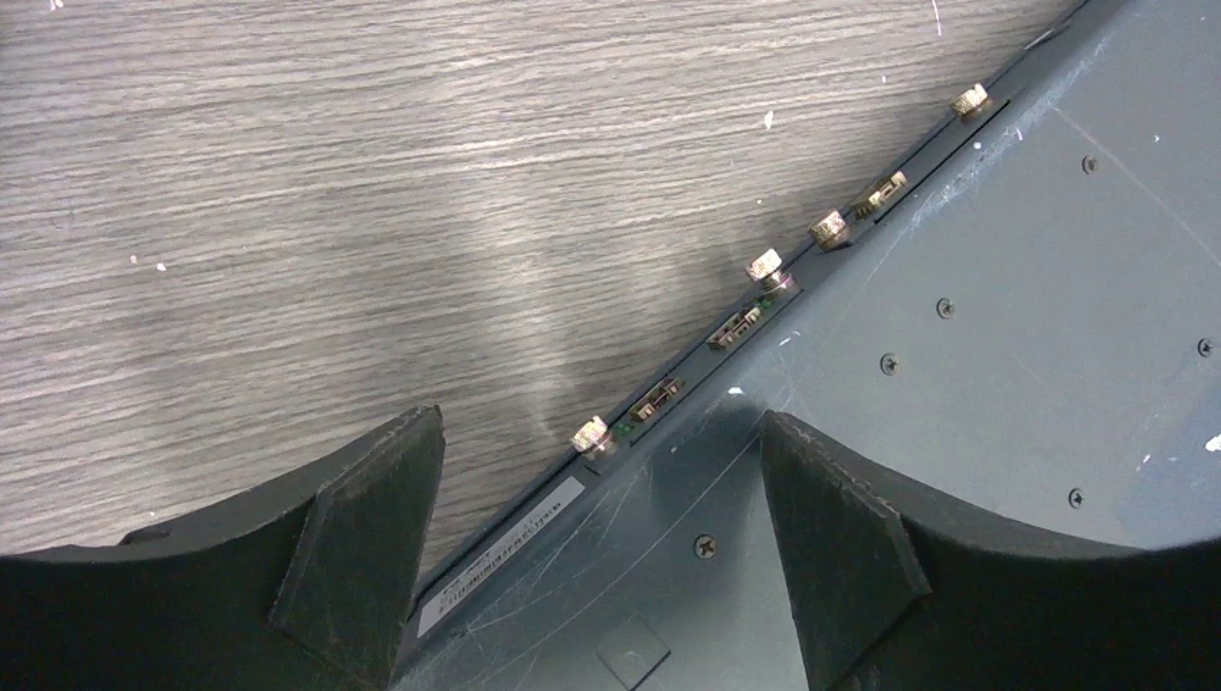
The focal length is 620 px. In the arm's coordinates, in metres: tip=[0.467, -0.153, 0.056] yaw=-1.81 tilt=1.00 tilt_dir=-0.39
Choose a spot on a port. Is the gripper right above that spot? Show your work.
Port: pixel (663, 392)
Spot straight below the gripper: (591, 423)
Gap right in the picture: about 0.021 m
Gap up in the picture: about 0.008 m
Picture right, in the arm's axes = (cos(yaw), sin(yaw)) = (cos(-1.81), sin(-1.81)) = (-0.237, -0.972)
Picture up, in the arm's axes = (-sin(yaw), cos(yaw)) = (0.972, -0.237)
Move = gap right * picture right + gap up * picture up = 0.021 * (-0.237, -0.972) + 0.008 * (0.972, -0.237) = (0.003, -0.022) m
Goal = tip + move = (0.467, -0.153) + (0.003, -0.022) = (0.470, -0.175) m
Length of the move = sqrt(0.003^2 + (-0.022)^2) = 0.022 m
Lined up (within 0.02 m)? 0.022 >= 0.02, so no
